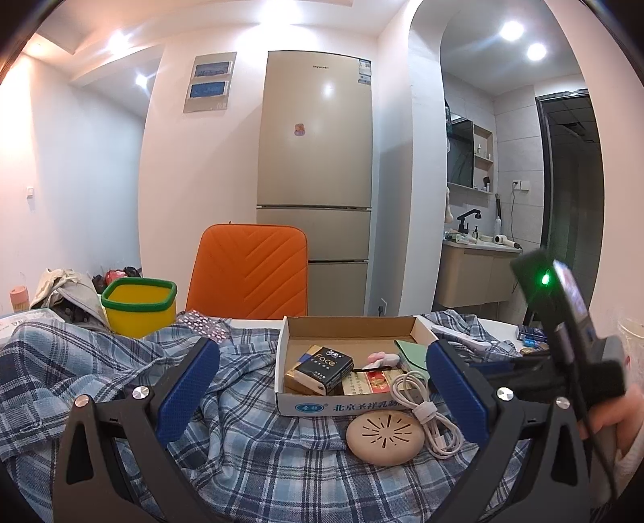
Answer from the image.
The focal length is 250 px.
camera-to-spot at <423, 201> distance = 1.24 metres.
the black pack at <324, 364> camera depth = 0.29 metres.
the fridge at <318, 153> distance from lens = 1.02 metres.
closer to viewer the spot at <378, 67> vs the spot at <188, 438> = The spot at <188, 438>.
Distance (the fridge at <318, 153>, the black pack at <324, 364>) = 0.97 metres.
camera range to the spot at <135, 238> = 2.71 metres.
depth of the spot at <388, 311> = 1.51 metres.
